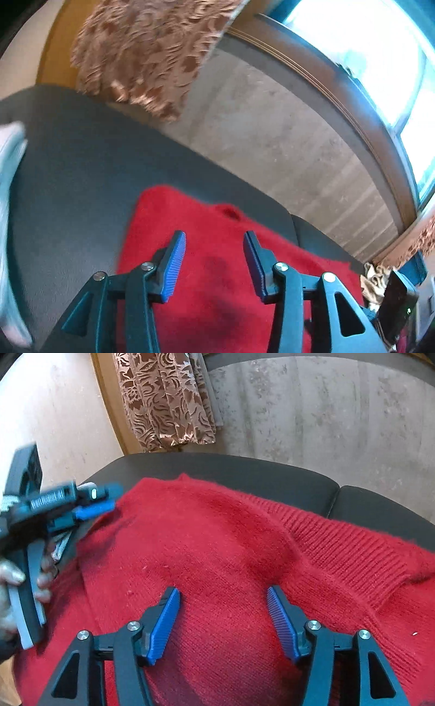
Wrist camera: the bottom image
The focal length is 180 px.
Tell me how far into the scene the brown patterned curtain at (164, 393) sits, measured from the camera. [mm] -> 419
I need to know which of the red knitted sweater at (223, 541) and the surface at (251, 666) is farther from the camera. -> red knitted sweater at (223, 541)
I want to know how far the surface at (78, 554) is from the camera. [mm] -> 183
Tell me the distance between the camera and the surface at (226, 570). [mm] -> 122
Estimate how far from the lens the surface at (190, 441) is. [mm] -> 508
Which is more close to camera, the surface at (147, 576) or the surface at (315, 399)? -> surface at (147, 576)
